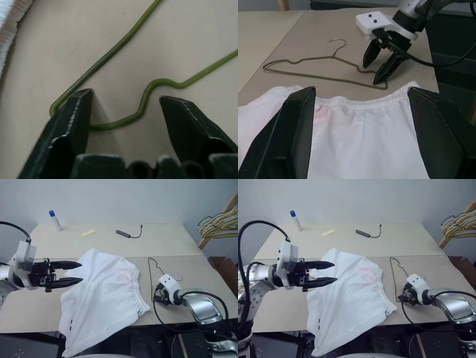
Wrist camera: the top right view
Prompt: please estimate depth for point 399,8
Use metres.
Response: Roughly 0.392 metres from the viewpoint.

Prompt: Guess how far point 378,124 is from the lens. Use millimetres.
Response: Close to 329 millimetres.

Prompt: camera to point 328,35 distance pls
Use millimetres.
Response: The depth is 583 millimetres.

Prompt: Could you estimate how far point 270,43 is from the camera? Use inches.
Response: Approximately 22.3 inches.

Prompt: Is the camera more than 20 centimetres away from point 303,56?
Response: yes

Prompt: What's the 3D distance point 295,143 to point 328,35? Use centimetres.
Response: My estimate is 54.6 centimetres.

